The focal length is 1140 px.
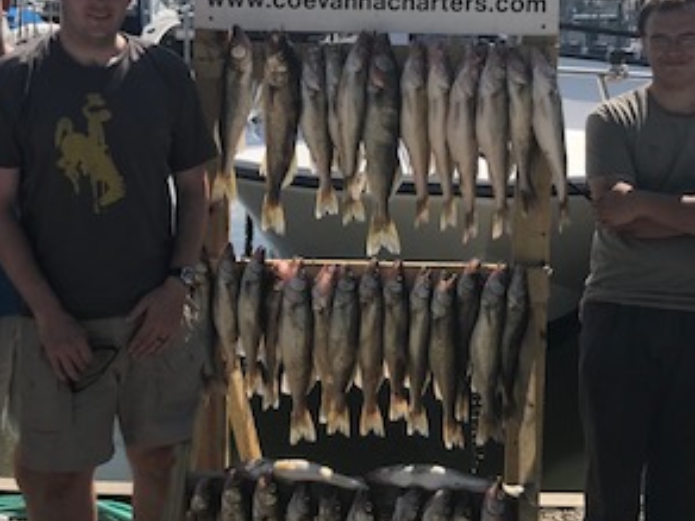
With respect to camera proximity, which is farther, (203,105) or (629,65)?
(629,65)

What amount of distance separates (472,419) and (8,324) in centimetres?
158

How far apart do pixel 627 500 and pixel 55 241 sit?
6.56 ft

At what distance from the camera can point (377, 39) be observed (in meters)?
3.04

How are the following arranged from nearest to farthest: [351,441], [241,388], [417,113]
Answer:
1. [417,113]
2. [241,388]
3. [351,441]

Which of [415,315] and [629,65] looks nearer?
[415,315]

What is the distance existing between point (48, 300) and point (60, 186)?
0.32 m

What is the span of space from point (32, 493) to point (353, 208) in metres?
1.43

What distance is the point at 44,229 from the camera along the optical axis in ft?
10.6

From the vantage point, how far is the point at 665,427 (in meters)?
3.74

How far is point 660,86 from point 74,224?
1824 mm

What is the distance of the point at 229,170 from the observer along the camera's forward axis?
129 inches

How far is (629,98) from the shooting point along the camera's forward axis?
3.63 m

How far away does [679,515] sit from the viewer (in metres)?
3.77

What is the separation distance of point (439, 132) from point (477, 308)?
0.49 metres

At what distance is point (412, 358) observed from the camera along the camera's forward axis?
3094mm

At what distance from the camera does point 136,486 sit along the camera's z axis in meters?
3.57

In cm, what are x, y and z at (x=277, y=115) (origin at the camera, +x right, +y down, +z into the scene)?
(-19, -39, 306)

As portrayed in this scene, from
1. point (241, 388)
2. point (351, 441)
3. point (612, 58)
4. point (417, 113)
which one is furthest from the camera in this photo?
point (612, 58)

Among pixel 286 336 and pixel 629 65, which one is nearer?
pixel 286 336

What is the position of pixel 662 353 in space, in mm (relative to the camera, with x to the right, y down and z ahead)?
(1007, 296, 3620)

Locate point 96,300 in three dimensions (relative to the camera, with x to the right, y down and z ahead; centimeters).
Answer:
(-71, 11, 329)

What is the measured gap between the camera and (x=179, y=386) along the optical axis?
11.3ft
